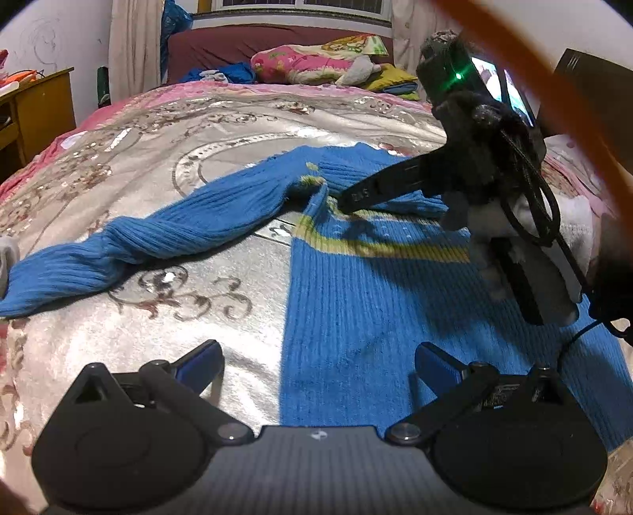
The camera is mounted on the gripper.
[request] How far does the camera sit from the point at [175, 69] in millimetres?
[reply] about 1556mm
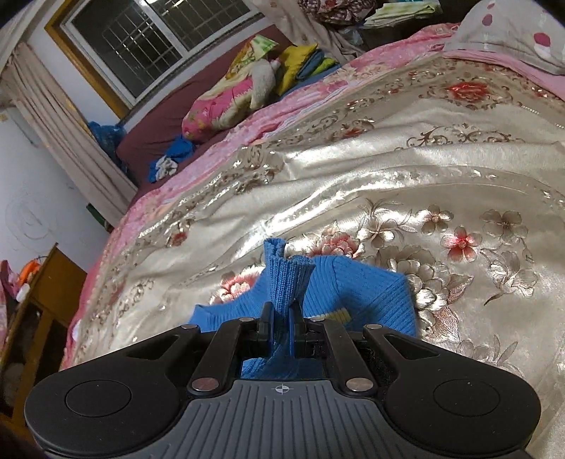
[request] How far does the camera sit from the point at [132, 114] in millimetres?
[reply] about 1733mm
